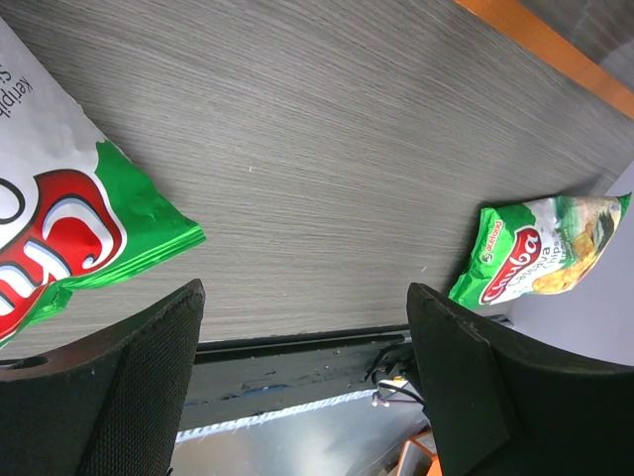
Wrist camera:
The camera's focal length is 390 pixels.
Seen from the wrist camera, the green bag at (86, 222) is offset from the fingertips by 97 mm to the left.
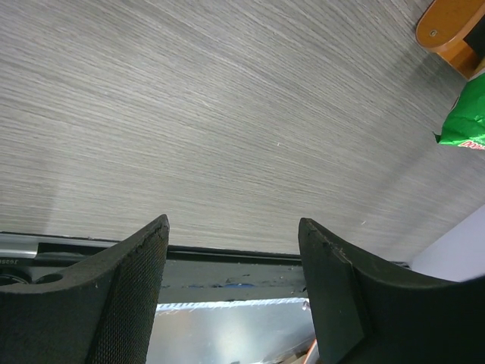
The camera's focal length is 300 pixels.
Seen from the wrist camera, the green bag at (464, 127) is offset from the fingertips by 203 mm to the right.
